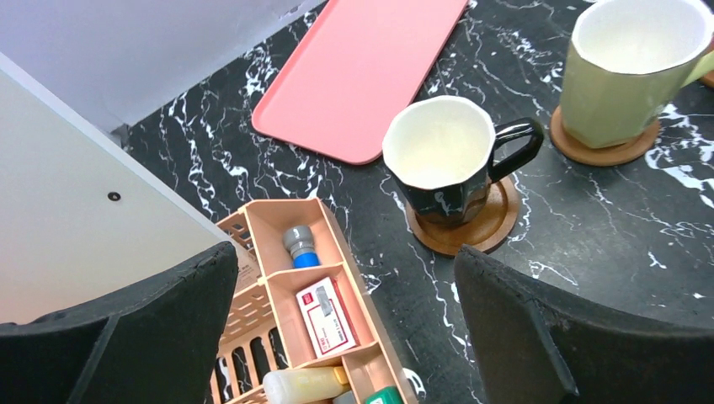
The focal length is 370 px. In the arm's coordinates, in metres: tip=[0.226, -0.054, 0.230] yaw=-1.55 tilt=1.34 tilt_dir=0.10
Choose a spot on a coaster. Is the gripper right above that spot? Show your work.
Coaster: at (484, 231)
Going straight down, the gripper lands at: (424, 321)
Gap right in the image ≈ 0.065 m
Gap up in the image ≈ 0.078 m
Image right, in the arm's axes = (cos(yaw), sin(yaw)) = (cos(-1.55), sin(-1.55)) = (0.021, -1.000)
Image up, in the arm's axes = (-sin(yaw), cos(yaw)) = (1.000, 0.021)
Move = gap right * image right + gap up * image up = 0.065 * (0.021, -1.000) + 0.078 * (1.000, 0.021) = (0.079, -0.063) m
Goal = tip + move = (0.226, -0.054) + (0.079, -0.063) = (0.305, -0.117) m
Length of the move = sqrt(0.079^2 + (-0.063)^2) = 0.101 m
Lined up (within 0.02 m)? 0.101 >= 0.02, so no
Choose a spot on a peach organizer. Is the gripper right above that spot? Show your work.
Peach organizer: at (281, 216)
Going straight down, the gripper lands at: (424, 321)
Gap right in the image ≈ -0.136 m
Gap up in the image ≈ 0.109 m
Image right, in the arm's axes = (cos(yaw), sin(yaw)) = (cos(-1.55), sin(-1.55)) = (0.021, -1.000)
Image up, in the arm's axes = (-sin(yaw), cos(yaw)) = (1.000, 0.021)
Move = gap right * image right + gap up * image up = -0.136 * (0.021, -1.000) + 0.109 * (1.000, 0.021) = (0.106, 0.138) m
Goal = tip + move = (0.226, -0.054) + (0.106, 0.138) = (0.332, 0.084) m
Length of the move = sqrt(0.106^2 + 0.138^2) = 0.174 m
Lined up (within 0.02 m)? 0.174 >= 0.02, so no
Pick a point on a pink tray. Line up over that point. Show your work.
Pink tray: at (348, 82)
Going straight down, the gripper lands at: (424, 321)
Gap right in the image ≈ -0.075 m
Gap up in the image ≈ 0.320 m
Image right, in the arm's axes = (cos(yaw), sin(yaw)) = (cos(-1.55), sin(-1.55)) = (0.021, -1.000)
Image up, in the arm's axes = (-sin(yaw), cos(yaw)) = (1.000, 0.021)
Move = gap right * image right + gap up * image up = -0.075 * (0.021, -1.000) + 0.320 * (1.000, 0.021) = (0.318, 0.082) m
Goal = tip + move = (0.226, -0.054) + (0.318, 0.082) = (0.544, 0.028) m
Length of the move = sqrt(0.318^2 + 0.082^2) = 0.328 m
Lined up to begin with (within 0.02 m)? 0.328 >= 0.02, so no
